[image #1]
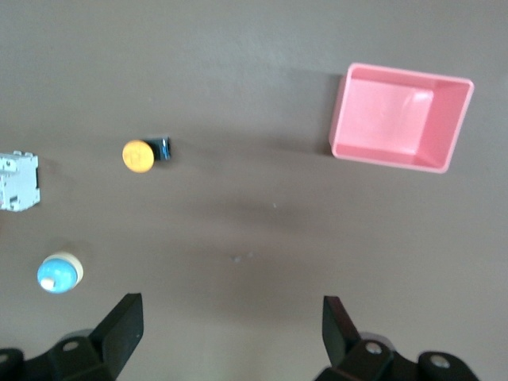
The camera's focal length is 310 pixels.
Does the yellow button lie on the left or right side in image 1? left
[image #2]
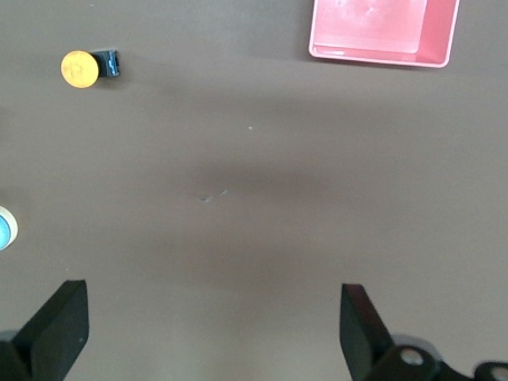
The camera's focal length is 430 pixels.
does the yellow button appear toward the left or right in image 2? left
